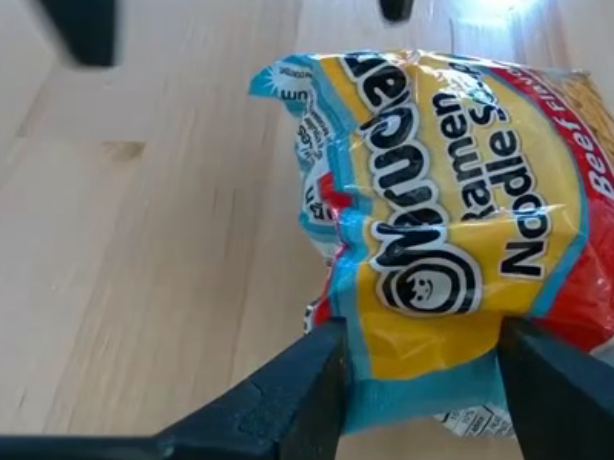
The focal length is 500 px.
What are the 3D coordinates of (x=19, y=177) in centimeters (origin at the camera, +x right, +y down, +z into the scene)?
(-9.9, -1.8, 18.9)

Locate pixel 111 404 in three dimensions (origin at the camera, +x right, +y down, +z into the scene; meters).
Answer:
(-0.053, 0.048, 0.142)

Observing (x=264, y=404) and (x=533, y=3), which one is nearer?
(x=264, y=404)

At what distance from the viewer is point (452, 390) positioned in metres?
0.100

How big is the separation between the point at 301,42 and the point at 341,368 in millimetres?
168

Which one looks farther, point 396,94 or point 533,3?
point 533,3

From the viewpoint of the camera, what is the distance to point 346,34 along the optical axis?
8.74 inches

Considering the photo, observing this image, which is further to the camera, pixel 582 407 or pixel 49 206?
pixel 49 206

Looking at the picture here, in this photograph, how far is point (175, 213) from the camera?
176 mm

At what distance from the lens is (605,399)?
0.062 metres

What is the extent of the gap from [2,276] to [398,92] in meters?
0.134

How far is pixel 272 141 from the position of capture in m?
0.190

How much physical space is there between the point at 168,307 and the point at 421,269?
0.088 m

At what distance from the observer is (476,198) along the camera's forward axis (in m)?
0.105

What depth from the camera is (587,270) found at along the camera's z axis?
9.7 cm

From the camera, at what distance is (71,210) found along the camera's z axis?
0.587 ft

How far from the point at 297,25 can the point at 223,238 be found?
113 millimetres
